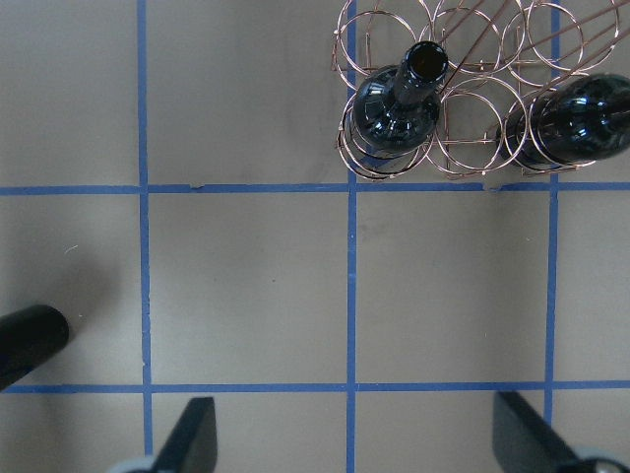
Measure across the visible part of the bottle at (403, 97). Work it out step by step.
True span ≈ 6.5 cm
Edge pixels: (383, 68), (430, 134)
Span in pixels = √((430 - 383)² + (134 - 68)²) = 81 px
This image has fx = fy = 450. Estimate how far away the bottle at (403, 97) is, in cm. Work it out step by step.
Depth = focal length × true span / span in pixels = 450 × 6.5 / 81 = 36.1 cm
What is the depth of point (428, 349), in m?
0.545
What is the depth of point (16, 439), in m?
0.550
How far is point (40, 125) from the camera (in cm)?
52.9
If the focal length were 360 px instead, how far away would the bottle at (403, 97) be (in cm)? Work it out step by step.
Depth = focal length × true span / span in pixels = 360 × 6.5 / 81 = 28.9 cm
